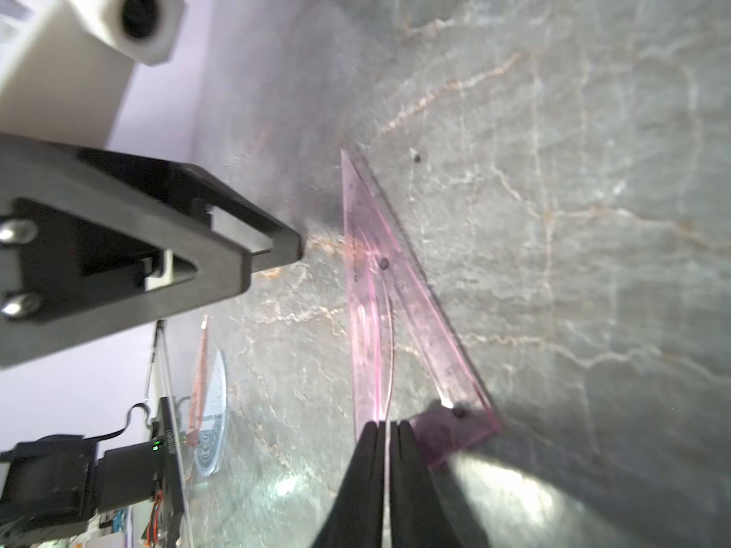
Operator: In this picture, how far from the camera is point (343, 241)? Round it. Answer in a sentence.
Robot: The z-distance from the camera to point (343, 241) is 14 centimetres.
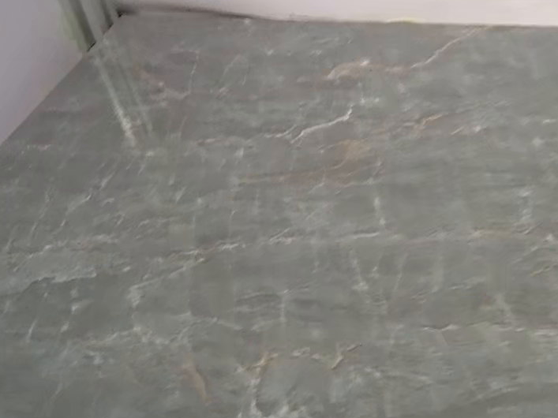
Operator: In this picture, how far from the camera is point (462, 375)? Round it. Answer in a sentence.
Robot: The z-distance from the camera to point (462, 375) is 21 centimetres.
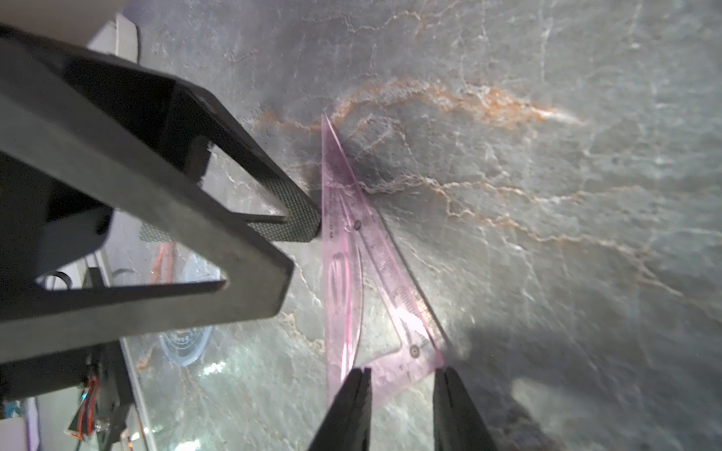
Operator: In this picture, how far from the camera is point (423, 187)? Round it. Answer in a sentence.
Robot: The z-distance from the camera to point (423, 187) is 12 centimetres.
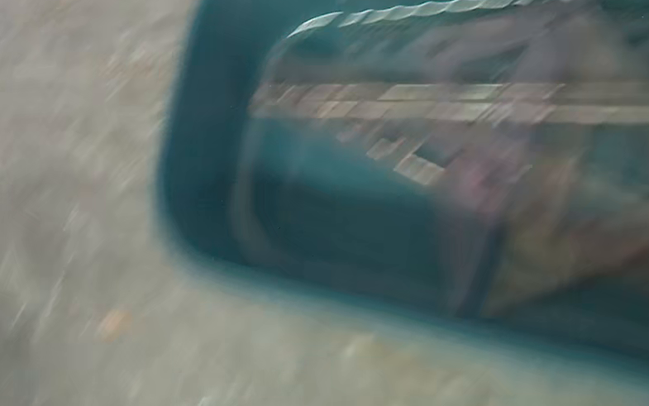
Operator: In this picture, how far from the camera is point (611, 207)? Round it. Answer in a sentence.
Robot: The z-distance from the camera to point (611, 207) is 25 centimetres.
